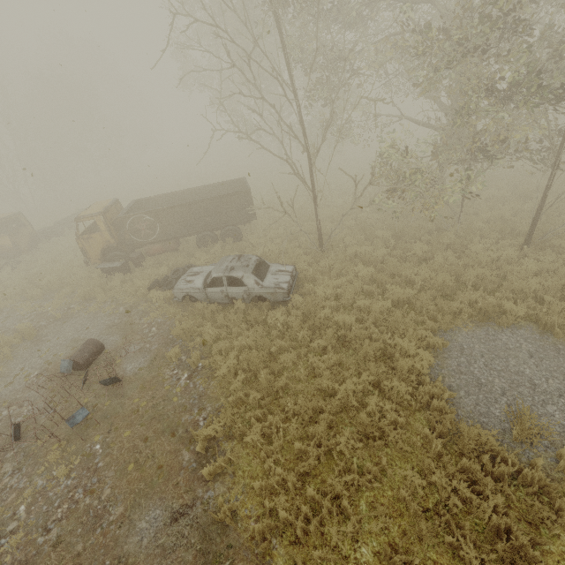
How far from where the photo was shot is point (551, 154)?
9.98 metres

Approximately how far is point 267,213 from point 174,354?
11.2 meters

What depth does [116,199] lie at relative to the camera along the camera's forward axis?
46.4 ft

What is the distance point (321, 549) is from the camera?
4305 mm

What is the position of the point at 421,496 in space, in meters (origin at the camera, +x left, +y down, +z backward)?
(-2.29, 3.53, -4.66)

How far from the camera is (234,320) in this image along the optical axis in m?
9.21

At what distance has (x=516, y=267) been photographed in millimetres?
8539

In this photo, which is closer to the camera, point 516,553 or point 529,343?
point 516,553

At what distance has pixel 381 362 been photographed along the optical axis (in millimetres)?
6844

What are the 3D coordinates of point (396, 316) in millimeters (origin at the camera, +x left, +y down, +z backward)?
(-3008, 894, -7434)

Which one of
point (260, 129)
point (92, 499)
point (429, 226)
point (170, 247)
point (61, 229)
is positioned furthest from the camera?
point (61, 229)

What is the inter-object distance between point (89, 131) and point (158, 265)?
27369 mm

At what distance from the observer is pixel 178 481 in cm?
542

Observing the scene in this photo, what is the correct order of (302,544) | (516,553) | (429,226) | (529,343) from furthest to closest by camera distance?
(429,226)
(529,343)
(302,544)
(516,553)

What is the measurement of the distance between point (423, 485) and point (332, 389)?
2.45m

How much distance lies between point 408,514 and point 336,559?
1.31 meters

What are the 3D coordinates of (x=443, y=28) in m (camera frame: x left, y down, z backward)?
(-4.55, -7.17, -7.98)

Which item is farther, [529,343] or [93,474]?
[529,343]

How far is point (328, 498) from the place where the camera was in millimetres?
4582

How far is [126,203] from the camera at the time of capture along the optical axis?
23.0m

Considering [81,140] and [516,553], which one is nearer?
[516,553]

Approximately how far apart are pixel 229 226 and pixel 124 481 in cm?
1036
